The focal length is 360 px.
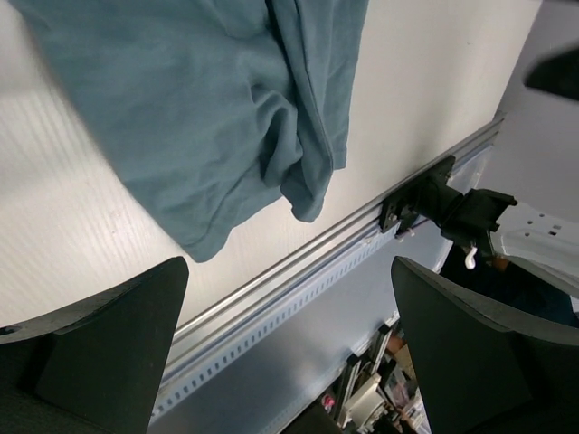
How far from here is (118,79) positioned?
0.20m

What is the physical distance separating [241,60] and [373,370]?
106.1 centimetres

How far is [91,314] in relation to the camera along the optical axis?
88 millimetres

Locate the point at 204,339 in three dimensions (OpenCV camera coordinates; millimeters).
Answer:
(-87, 129, 416)

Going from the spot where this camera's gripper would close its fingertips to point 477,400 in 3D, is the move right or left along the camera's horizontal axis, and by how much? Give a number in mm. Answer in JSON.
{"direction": "right", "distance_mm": 48}

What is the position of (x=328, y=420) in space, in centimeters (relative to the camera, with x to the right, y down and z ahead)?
(14.3, 53.6, 98.3)

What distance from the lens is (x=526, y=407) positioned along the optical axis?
0.209ft

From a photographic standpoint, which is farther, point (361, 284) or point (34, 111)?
point (361, 284)

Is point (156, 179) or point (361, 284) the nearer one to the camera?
point (156, 179)

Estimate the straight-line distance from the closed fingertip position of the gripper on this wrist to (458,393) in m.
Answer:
0.08

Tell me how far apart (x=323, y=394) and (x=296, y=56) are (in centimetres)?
95.0

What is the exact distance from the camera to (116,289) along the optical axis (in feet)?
0.35

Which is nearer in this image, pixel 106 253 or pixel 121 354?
pixel 121 354

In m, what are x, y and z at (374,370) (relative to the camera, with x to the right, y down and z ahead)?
(0.295, 0.432, 1.076)

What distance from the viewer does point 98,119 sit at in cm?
20.5

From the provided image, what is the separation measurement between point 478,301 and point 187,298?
307 millimetres

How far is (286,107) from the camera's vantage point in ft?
0.81

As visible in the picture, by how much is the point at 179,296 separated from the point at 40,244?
14.6 centimetres

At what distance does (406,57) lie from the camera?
372 millimetres

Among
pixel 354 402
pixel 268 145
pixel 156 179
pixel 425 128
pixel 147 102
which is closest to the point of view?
pixel 147 102

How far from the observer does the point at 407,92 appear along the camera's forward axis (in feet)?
1.35

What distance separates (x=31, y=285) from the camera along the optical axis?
0.801 feet

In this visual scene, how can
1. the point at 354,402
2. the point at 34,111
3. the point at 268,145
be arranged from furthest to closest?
the point at 354,402 > the point at 268,145 > the point at 34,111

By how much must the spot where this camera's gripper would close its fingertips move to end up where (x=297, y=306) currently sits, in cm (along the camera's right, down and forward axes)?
(2.9, 9.6, 37.3)

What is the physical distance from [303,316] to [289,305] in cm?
6.9

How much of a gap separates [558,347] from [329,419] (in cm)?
106.9

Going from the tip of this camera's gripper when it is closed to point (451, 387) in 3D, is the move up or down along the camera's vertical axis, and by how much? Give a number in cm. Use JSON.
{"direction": "down", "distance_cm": 2.5}
